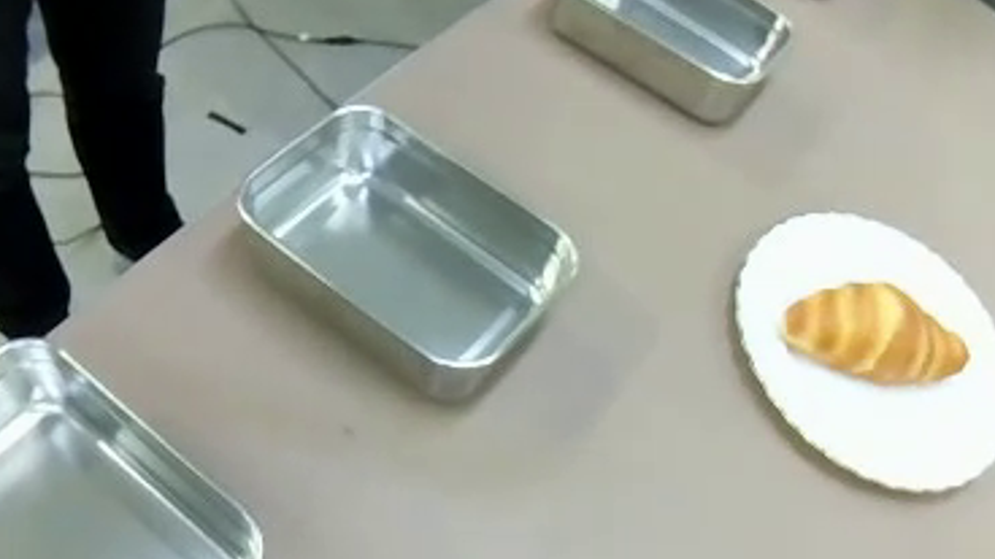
In real life, the one that is shorter in length out of the container at 401,247 and the bread is the bread.
The side of the image the bread must move toward to reach the container at 401,247 is the left.
